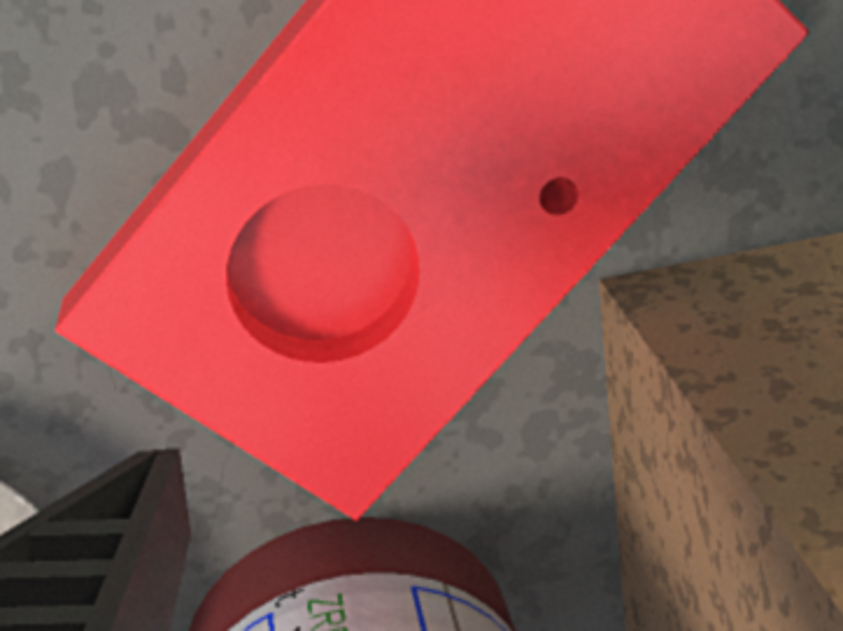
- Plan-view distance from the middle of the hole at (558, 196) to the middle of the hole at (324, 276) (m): 0.034 m
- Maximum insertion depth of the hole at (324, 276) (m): 0.007 m
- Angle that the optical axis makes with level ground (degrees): 63 deg
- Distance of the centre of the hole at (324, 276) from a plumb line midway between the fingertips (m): 0.016 m
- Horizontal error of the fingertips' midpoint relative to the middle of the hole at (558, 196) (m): 0.018 m
